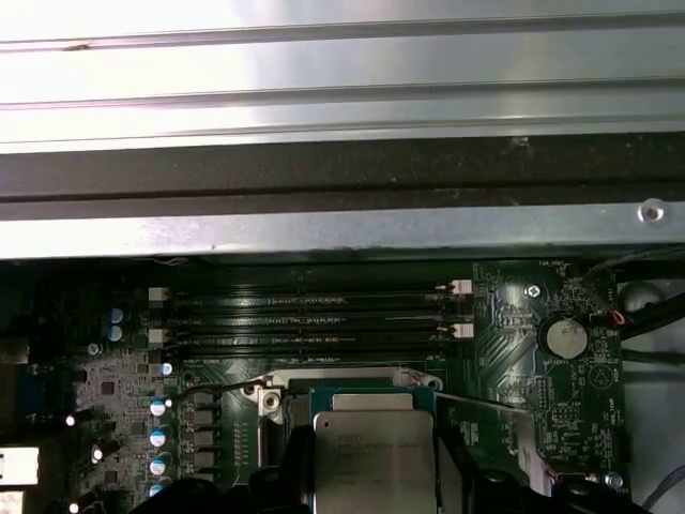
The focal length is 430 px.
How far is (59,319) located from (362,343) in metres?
0.161

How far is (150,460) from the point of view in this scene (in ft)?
0.710

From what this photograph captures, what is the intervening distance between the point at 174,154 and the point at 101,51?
25.8 cm

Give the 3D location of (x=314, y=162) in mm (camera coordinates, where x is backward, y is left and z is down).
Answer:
(-71, 4, -17)

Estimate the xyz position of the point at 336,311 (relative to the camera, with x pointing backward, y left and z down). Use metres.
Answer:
(-0.218, 0.002, 0.024)

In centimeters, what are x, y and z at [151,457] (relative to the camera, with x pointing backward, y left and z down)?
(-21.6, 9.8, 10.0)

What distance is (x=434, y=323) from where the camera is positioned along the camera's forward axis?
21.4cm

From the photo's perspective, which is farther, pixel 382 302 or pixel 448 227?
pixel 382 302

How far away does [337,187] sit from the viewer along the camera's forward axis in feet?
0.234

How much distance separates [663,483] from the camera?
215mm

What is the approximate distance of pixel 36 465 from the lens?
0.190m

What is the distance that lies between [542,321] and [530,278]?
0.022 meters

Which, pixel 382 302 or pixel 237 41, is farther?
pixel 237 41

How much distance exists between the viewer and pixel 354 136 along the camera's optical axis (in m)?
0.258

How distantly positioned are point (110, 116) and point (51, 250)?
0.231 metres

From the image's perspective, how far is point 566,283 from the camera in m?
0.216

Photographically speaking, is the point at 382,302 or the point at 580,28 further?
the point at 580,28

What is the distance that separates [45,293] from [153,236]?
0.645ft

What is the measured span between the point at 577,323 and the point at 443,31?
0.187 m

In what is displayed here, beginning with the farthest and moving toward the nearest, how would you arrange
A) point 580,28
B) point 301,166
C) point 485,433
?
point 580,28, point 485,433, point 301,166

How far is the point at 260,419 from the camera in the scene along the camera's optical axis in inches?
8.29

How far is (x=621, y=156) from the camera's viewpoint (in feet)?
0.228

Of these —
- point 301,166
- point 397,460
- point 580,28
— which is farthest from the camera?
point 580,28
